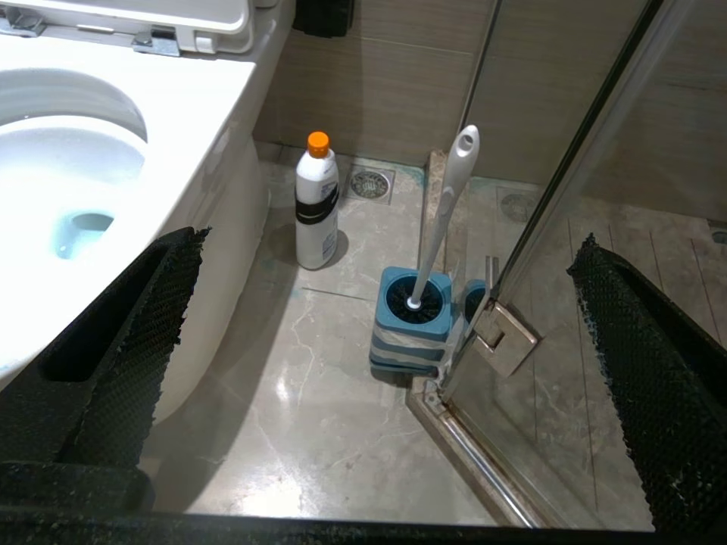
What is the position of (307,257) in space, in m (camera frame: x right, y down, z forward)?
(-0.101, -0.027, 0.871)

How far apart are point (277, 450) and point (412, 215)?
52.7 centimetres

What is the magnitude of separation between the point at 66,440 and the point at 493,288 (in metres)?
0.443

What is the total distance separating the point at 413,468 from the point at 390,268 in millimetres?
290

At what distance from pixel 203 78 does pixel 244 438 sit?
493mm

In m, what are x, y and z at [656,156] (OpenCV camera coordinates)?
(0.176, -0.070, 0.298)

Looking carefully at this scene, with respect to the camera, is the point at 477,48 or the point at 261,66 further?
the point at 477,48

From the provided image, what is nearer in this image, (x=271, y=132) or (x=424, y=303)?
(x=424, y=303)

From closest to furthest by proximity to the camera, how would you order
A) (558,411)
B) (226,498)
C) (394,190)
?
(558,411) → (226,498) → (394,190)

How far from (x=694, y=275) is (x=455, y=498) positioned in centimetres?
47.0

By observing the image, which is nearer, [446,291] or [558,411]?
[558,411]

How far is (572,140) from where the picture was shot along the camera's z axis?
331 mm

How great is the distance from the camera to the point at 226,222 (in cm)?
69.9

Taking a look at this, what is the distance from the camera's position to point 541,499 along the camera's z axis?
1.955ft

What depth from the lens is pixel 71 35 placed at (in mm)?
545

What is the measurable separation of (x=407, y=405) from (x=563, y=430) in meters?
0.299

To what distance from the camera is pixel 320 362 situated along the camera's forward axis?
2.588 feet

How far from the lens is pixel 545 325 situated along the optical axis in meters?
0.439

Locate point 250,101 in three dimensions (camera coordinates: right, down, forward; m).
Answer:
(-0.132, -0.200, 0.561)

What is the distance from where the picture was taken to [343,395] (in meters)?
0.760

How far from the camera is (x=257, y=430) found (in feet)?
2.353

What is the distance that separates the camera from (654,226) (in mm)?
321

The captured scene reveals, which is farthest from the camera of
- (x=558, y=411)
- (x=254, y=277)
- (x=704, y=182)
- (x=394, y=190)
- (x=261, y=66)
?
(x=394, y=190)
